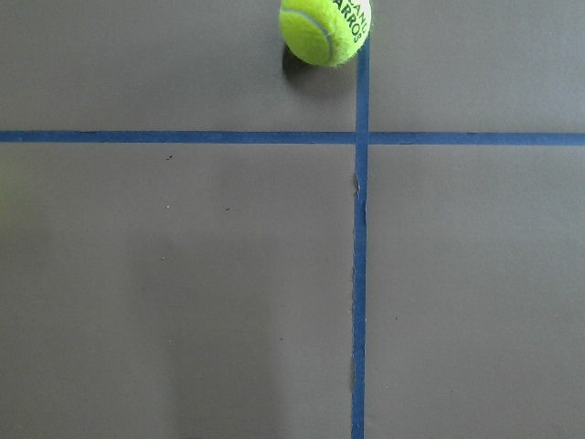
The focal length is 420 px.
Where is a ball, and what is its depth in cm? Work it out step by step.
Position in the image: (324, 32)
Edge pixels: (281, 33), (367, 33)
Size in the image = 367 - 281 = 86 px
Physical size ≈ 6.3 cm
Distance from the camera = focal length * physical size / size in the image = 420 * 6.3 / 86 = 30.8 cm
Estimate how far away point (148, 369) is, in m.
0.352
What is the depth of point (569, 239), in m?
0.340
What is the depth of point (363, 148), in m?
0.348
